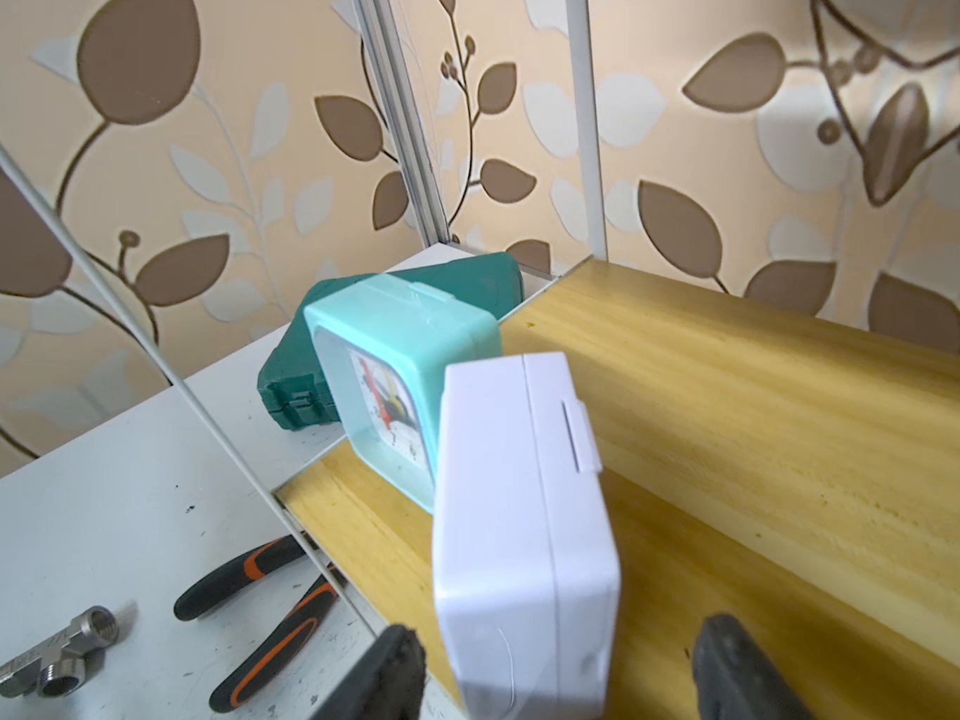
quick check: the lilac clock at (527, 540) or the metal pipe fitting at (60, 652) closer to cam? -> Of the two, the lilac clock at (527, 540) and the metal pipe fitting at (60, 652), the one nearest the camera is the lilac clock.
